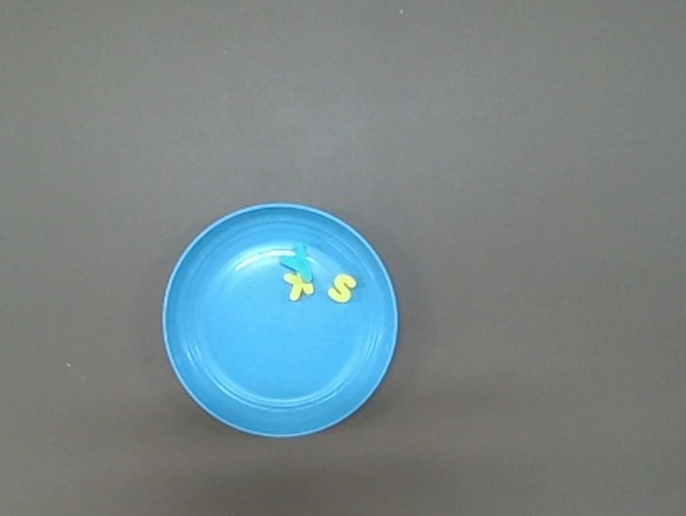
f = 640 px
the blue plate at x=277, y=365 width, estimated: 19.7 cm
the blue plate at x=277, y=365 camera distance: 56.1 cm
